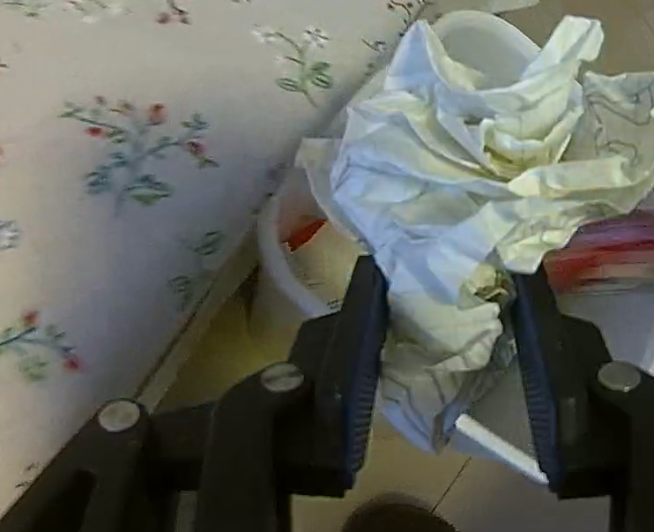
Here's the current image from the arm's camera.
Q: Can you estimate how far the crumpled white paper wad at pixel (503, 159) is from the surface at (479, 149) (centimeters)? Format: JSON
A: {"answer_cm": 0.7}
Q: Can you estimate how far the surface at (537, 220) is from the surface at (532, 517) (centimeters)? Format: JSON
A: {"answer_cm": 50.2}
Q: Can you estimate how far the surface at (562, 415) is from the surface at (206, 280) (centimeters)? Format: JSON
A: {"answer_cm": 13.1}
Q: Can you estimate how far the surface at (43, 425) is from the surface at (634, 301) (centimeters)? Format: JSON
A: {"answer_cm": 32.7}
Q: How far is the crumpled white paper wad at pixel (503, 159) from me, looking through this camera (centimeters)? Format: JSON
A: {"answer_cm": 10.0}
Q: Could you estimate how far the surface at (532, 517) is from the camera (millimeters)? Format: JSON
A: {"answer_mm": 488}
